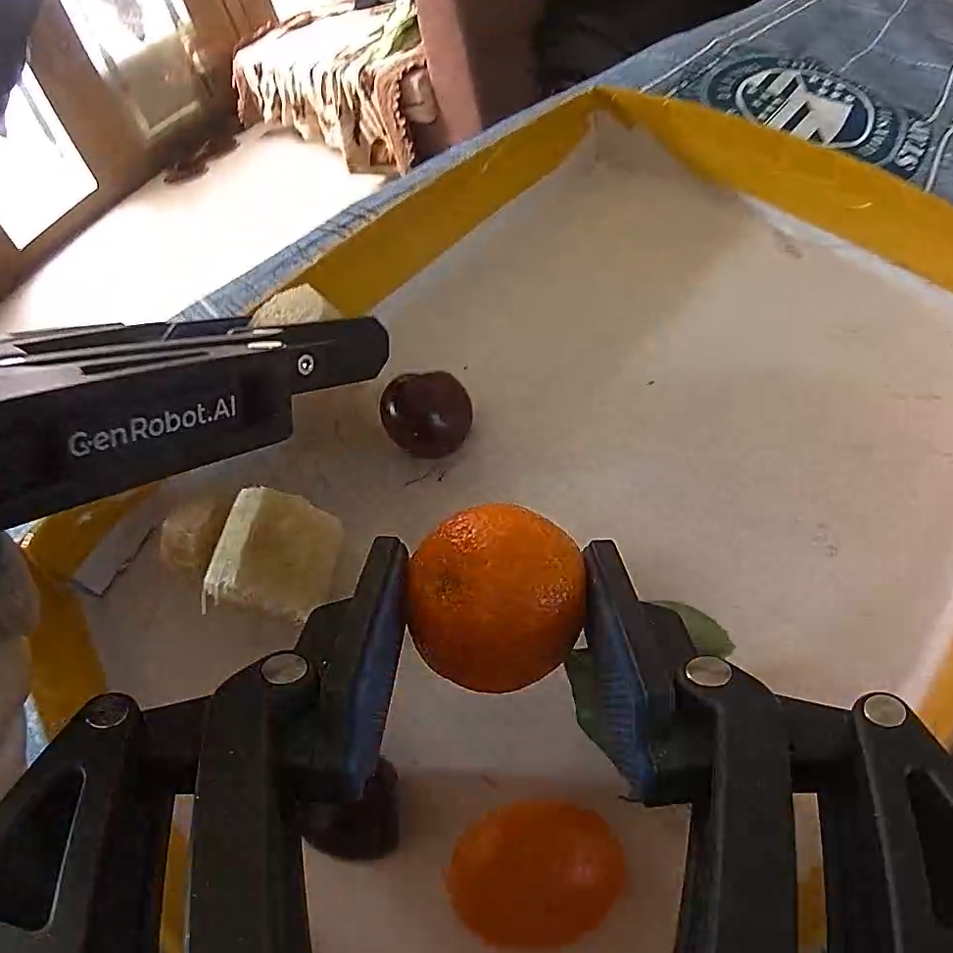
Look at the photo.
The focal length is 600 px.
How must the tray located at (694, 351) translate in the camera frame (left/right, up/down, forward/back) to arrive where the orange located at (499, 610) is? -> 0.068 m to the left; 0.052 m down; 0.097 m back
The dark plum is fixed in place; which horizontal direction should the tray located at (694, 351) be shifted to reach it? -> left
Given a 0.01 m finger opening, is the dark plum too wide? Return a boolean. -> true
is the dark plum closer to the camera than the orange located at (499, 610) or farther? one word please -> farther
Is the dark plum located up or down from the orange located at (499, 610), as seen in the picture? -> up
